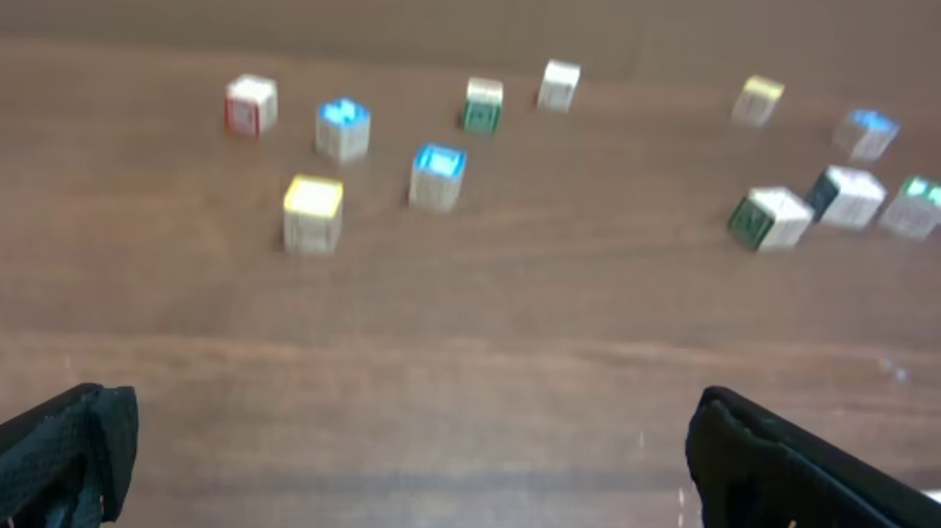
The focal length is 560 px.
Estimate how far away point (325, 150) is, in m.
0.427
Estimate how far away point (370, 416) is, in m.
0.251
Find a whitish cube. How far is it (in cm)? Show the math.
Position in the image: (770, 220)
Opposite edges: (742, 199), (798, 239)
Span in pixels = √((798 - 742)² + (239 - 199)²) = 69 px
Physical span ≈ 4.4 cm
Depth = focal length · physical span / span in pixels = 560 · 4.4 / 69 = 35.7 cm
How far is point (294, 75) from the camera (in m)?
0.538
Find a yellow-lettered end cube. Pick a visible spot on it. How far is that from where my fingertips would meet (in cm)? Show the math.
Where the fingertips would meet: pixel (384, 417), depth ≈ 9.5 cm
Yellow-lettered end cube: pixel (313, 197), depth ≈ 32.7 cm
Forward = object depth - fingertip depth = 32.7 - 9.5 = 23.2 cm
Right of the fingertips ≈ -4.4 cm
Down from the fingertips ≈ -4.6 cm
Distance = √(forward² + right² + down²) = √(23.2² + (-4.4)² + (-4.6)²) = 24.1 cm
